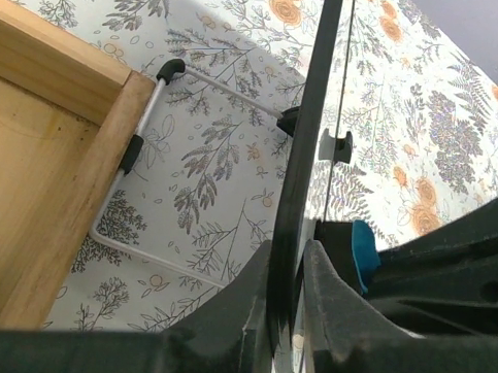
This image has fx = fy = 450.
fingertips → the board @ [323, 83] - 2 in
